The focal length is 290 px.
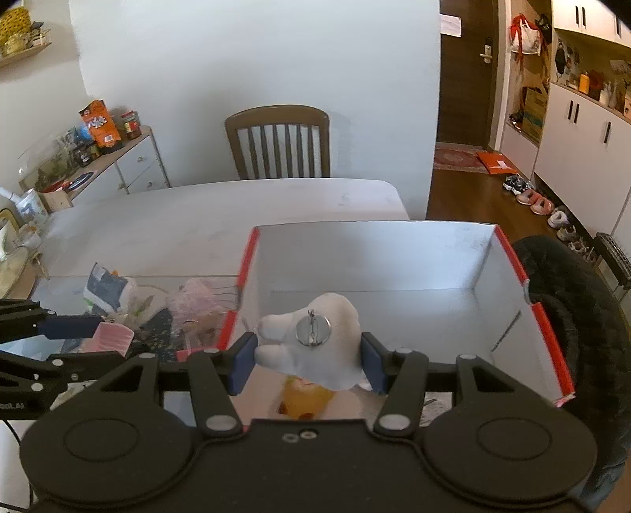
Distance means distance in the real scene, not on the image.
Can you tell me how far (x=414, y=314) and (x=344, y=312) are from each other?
0.747 feet

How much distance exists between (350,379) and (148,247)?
497 mm

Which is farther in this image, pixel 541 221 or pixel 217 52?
pixel 541 221

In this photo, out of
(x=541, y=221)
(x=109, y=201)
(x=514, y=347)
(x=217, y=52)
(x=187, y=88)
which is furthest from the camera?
(x=541, y=221)

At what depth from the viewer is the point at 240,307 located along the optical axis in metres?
0.249

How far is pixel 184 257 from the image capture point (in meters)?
0.465

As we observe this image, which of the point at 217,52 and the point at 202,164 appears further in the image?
the point at 202,164

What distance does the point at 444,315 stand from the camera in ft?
1.085

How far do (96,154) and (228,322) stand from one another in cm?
130.0

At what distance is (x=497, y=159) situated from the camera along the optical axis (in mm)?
2190

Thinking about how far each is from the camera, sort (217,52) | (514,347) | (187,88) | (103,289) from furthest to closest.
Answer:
1. (187,88)
2. (217,52)
3. (103,289)
4. (514,347)

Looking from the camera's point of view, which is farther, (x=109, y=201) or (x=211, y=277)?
(x=109, y=201)

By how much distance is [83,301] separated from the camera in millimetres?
410

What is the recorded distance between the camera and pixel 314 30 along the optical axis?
0.829 metres

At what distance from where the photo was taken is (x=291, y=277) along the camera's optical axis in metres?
0.364

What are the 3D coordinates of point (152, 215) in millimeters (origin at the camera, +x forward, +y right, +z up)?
(583, -350, 121)

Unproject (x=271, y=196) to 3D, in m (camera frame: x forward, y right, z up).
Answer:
(0.570, -0.074, 0.144)

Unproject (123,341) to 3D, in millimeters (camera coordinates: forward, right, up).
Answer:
(160, -121, -47)

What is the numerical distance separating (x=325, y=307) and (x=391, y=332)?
0.208 meters

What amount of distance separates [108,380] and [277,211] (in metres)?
0.482

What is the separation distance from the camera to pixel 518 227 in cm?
159.6

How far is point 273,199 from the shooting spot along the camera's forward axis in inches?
22.03

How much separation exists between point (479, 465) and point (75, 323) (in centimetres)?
23.7
